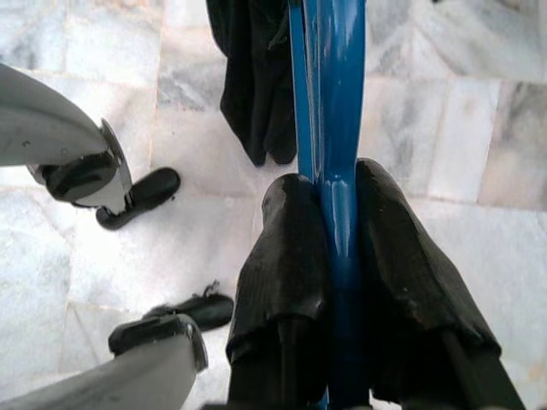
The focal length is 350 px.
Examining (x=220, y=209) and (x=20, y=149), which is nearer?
(x=20, y=149)

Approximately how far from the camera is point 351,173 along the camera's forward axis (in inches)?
2.81

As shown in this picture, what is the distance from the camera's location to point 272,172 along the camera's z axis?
74.4 cm

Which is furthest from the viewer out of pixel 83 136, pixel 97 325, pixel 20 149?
pixel 97 325

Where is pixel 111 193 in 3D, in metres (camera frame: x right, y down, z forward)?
(-0.236, -0.010, 0.499)

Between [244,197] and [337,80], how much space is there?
0.670 m

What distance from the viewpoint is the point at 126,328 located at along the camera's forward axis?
36.5cm

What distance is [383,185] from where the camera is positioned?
3.05 inches

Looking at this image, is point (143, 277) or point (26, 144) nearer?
point (26, 144)

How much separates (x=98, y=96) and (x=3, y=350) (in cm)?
56.5

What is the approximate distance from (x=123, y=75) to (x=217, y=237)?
0.443 m

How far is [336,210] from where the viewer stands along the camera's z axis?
0.070 m

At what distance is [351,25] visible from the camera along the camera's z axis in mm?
63

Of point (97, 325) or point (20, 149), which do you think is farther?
point (97, 325)

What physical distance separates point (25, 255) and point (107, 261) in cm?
17.6

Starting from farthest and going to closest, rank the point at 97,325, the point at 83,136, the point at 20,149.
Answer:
1. the point at 97,325
2. the point at 83,136
3. the point at 20,149

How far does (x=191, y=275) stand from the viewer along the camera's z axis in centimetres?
71.6

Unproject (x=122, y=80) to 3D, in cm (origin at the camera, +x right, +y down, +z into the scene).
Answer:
(-34.9, -27.6, 79.3)

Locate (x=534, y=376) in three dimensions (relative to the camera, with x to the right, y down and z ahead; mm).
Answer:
(530, 358, 695)

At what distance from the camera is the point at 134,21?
812 mm

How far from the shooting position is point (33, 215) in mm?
738

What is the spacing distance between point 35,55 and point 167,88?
1.087ft

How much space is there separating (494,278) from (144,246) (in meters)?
0.748
